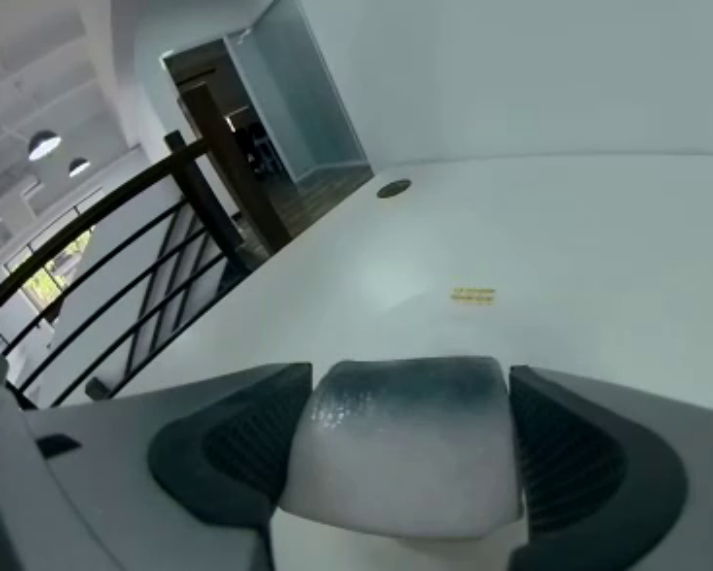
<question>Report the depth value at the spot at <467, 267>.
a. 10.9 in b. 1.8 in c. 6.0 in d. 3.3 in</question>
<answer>a.</answer>
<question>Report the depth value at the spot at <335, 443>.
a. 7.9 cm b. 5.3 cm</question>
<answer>a.</answer>
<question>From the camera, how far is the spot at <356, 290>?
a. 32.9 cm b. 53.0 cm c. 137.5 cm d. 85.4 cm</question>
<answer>a.</answer>
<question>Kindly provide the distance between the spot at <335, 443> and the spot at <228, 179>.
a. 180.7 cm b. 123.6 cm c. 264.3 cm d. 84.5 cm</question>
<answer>a.</answer>
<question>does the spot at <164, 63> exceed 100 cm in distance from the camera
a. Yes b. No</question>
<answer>a.</answer>
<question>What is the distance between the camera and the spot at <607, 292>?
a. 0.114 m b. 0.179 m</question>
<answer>b.</answer>
